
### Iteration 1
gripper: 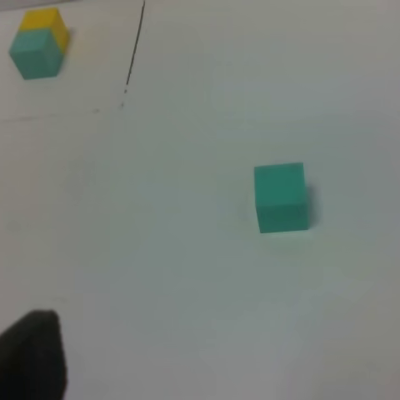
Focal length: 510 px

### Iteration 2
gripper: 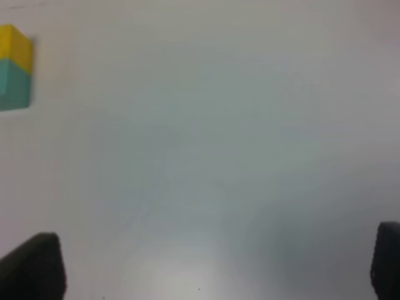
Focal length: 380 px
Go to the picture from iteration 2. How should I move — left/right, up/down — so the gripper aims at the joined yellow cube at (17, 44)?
18.4cm left and 2.2cm up, then it's aligned.
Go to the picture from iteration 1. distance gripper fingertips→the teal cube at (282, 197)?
Roughly 27.7cm.
